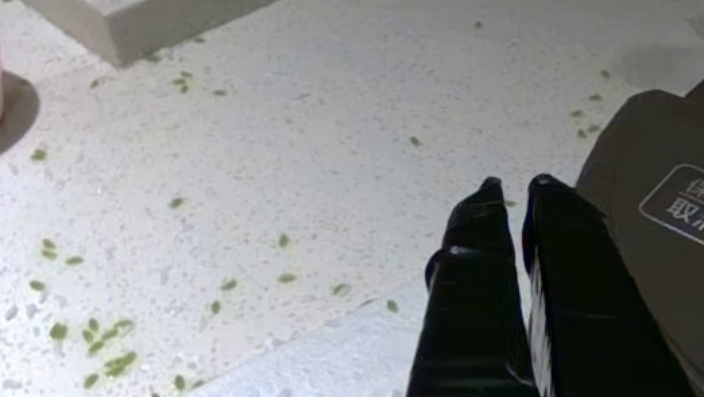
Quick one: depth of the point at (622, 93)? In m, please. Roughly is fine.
It's 0.54 metres away.

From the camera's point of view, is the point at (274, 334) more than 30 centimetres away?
Yes

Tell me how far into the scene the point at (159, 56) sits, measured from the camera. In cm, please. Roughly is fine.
Roughly 60 centimetres from the viewpoint.

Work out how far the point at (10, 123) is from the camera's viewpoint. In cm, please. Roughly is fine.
55 centimetres.

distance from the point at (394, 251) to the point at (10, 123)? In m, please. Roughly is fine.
That's roughly 0.26 metres.

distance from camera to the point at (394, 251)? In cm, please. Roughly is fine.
Roughly 44 centimetres from the viewpoint.

